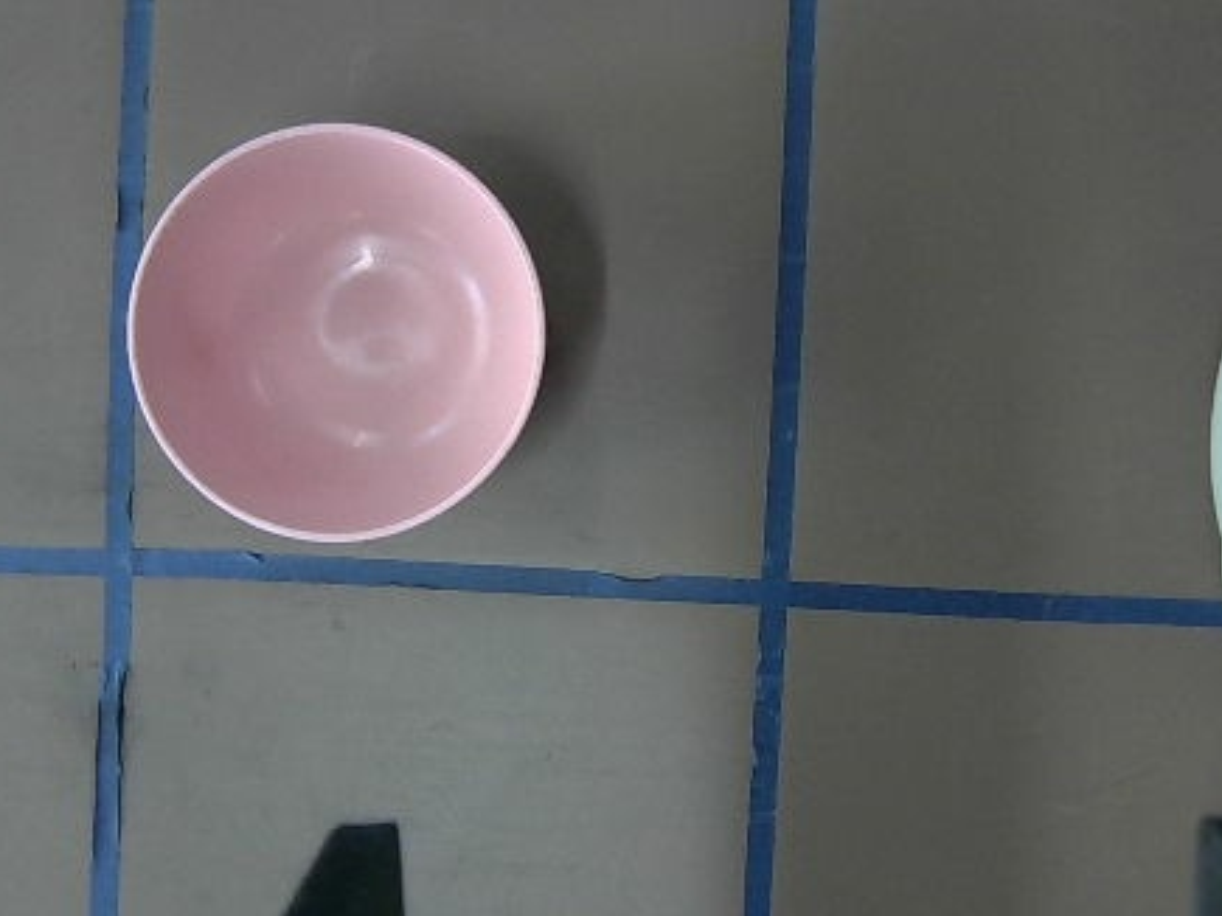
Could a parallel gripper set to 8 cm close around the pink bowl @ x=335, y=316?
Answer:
no
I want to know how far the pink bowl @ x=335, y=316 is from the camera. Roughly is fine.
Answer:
0.47 m
